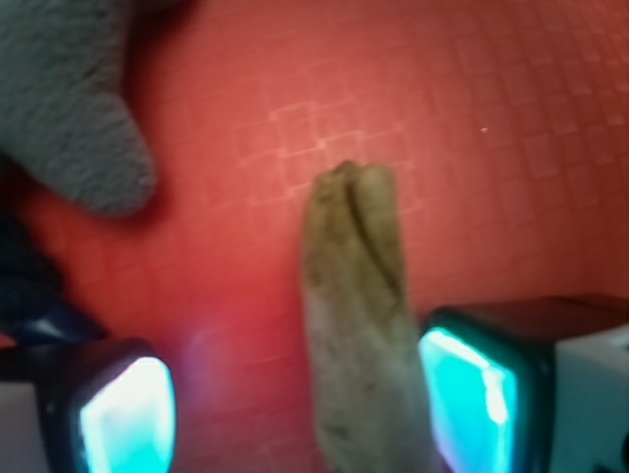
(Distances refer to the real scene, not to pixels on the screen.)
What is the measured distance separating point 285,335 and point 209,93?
55 mm

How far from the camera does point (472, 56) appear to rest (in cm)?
7.5

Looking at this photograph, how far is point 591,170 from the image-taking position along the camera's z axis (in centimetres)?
7.5

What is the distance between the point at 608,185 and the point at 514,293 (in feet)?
0.120

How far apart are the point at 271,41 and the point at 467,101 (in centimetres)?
4.6

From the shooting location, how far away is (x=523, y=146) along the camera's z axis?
2.92 inches

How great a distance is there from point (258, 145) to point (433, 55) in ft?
0.149

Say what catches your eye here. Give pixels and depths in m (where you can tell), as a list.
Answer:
- red tray [494,117]: 0.074 m
- wood chip [358,327]

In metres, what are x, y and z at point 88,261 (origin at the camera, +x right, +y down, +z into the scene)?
(-0.048, 0.005, 0.066)

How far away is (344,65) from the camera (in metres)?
0.073

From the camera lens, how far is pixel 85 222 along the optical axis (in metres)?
0.067

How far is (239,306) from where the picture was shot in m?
0.067

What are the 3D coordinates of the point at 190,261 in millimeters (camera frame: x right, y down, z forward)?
(-26, 5, 68)

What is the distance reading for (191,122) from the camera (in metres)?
0.070

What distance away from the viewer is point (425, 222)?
7.1cm
